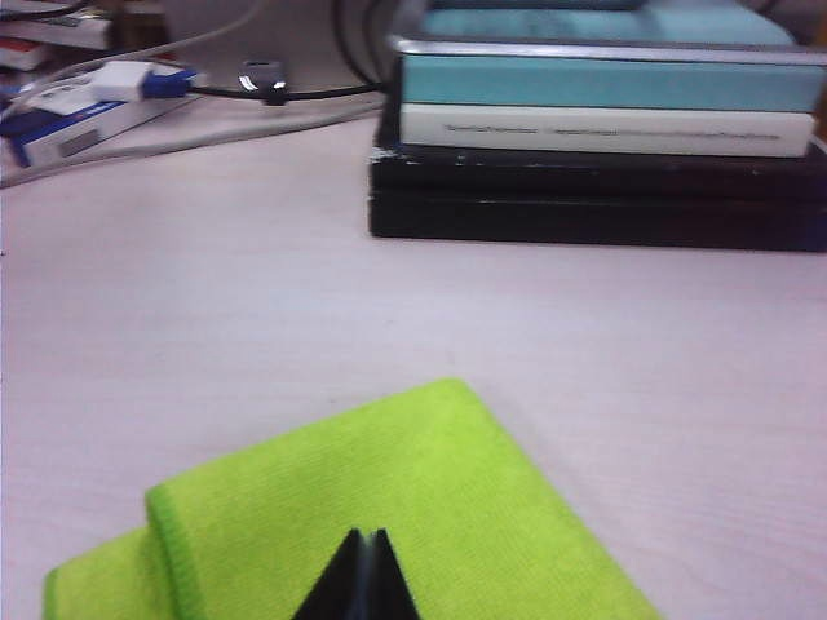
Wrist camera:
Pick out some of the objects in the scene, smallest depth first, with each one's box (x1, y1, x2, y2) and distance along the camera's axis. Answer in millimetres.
- green cloth: [45, 380, 659, 620]; 200 mm
- white book: [401, 103, 815, 158]; 365 mm
- teal box: [403, 0, 826, 112]; 366 mm
- blue cable connector: [141, 68, 198, 98]; 517 mm
- black cable: [362, 0, 382, 81]; 549 mm
- black cable: [331, 0, 376, 85]; 550 mm
- white cable: [0, 0, 274, 119]; 573 mm
- black cable clip: [239, 61, 288, 106]; 581 mm
- white book: [0, 37, 52, 71]; 593 mm
- white book: [0, 0, 111, 49]; 602 mm

